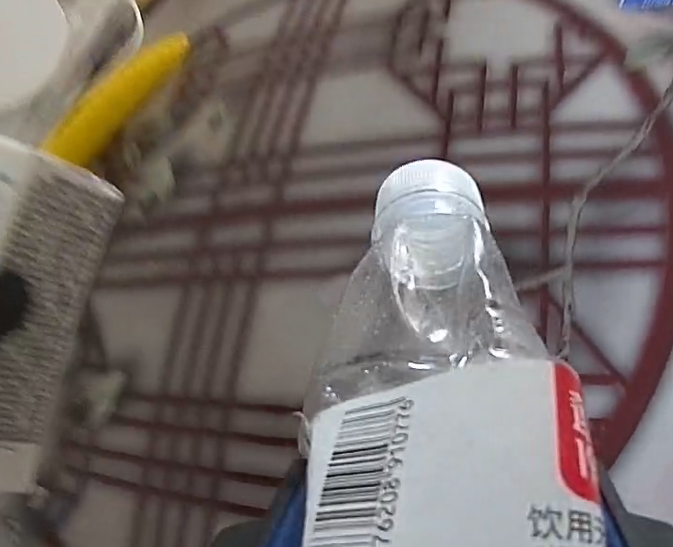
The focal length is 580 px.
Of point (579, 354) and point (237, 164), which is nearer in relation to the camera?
point (579, 354)

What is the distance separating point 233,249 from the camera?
0.300 meters

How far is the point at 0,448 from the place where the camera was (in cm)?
15.9

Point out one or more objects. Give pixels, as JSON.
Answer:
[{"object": "empty water bottle", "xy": [442, 544]}]

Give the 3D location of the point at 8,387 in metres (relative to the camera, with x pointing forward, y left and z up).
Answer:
(0.158, 0.105, -0.032)

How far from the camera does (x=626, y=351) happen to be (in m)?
0.194

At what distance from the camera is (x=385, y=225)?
15.0 centimetres

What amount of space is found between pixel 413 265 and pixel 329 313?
12.6 centimetres

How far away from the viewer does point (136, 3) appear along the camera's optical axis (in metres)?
0.517

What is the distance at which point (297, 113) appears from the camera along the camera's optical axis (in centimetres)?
33.1

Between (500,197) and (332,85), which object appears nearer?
(500,197)

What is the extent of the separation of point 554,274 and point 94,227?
0.171 metres

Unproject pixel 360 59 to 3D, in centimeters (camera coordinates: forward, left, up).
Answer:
(33.3, -1.1, 12.9)

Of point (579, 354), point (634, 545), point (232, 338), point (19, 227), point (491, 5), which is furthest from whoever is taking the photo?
point (491, 5)

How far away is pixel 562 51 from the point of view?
0.275 metres

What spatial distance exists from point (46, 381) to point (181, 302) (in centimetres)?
13.2

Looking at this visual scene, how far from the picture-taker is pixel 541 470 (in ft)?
0.281
